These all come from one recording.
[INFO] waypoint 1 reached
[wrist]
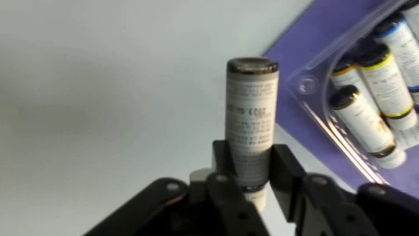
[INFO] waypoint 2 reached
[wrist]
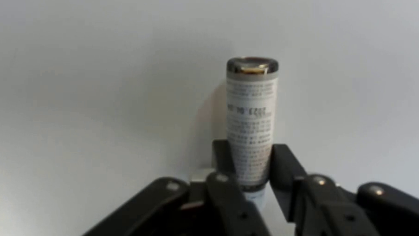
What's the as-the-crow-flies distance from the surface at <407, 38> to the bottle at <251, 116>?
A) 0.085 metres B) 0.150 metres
A
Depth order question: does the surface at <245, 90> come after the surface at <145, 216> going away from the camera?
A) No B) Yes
B
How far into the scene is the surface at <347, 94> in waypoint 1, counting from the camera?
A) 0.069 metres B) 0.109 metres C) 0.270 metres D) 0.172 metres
C
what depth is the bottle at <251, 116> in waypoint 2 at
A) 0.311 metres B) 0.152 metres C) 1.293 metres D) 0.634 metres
B
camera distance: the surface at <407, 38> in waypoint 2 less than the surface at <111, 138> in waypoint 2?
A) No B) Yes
B
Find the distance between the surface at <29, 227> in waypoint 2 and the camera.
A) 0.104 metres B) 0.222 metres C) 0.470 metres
B
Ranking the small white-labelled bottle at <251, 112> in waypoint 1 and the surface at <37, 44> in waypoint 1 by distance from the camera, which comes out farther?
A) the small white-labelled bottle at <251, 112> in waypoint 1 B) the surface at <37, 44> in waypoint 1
B
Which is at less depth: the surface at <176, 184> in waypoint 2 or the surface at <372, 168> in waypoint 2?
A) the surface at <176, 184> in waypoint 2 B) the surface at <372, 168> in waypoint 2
A
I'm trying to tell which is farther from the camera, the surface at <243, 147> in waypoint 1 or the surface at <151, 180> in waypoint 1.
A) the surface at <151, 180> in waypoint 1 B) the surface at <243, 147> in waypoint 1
A
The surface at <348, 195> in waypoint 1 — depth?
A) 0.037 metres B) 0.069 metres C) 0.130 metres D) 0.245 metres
C
